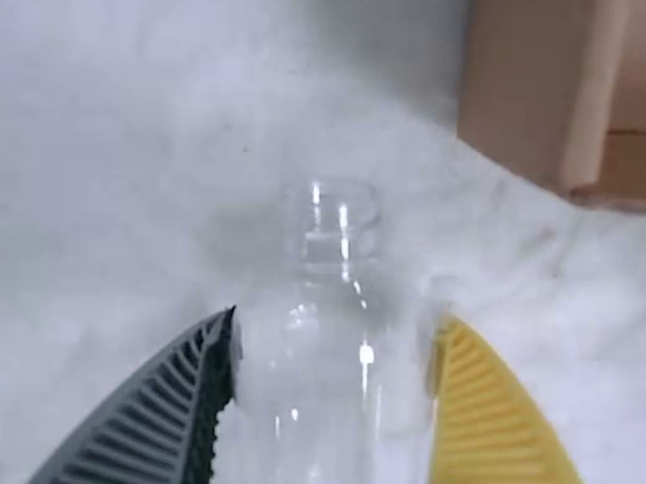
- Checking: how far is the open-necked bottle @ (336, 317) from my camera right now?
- The range from the camera to the open-necked bottle @ (336, 317) is 132mm.
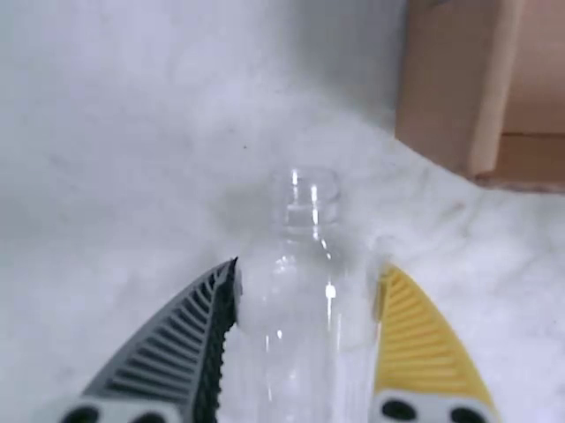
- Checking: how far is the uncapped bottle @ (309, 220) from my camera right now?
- The range from the camera to the uncapped bottle @ (309, 220) is 132mm.
